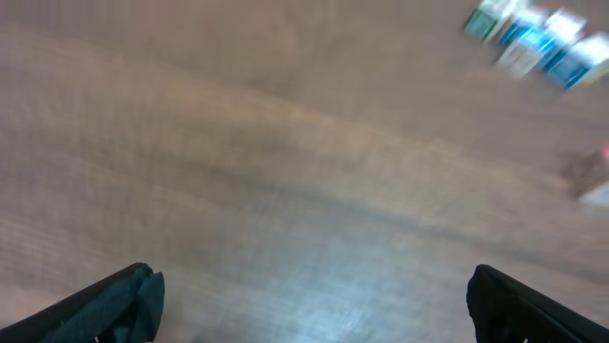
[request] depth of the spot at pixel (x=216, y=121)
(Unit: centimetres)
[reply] 20.7 cm.
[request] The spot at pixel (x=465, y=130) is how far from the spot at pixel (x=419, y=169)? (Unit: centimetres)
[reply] 6.6 cm.
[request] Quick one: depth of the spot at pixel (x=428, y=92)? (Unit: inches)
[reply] 10.4 in.
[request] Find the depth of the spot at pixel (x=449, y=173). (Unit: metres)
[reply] 0.215 m.
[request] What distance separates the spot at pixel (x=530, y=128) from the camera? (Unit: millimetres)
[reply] 261 mm.
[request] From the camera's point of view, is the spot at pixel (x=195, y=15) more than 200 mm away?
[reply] Yes.
